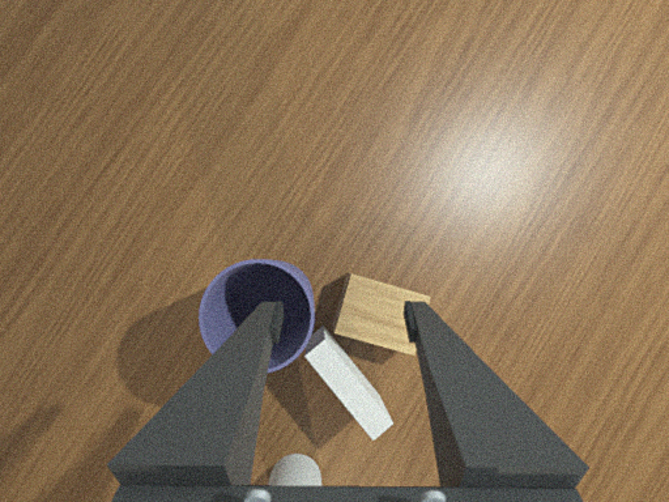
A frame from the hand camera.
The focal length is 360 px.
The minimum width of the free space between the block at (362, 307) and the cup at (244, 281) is 22 millimeters.
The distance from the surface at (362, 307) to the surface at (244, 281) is 110 millimeters.
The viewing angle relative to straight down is 4°.
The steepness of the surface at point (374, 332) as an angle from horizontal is 0°.
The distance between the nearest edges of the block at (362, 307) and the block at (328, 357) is 7 millimeters.
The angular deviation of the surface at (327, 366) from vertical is 90°.
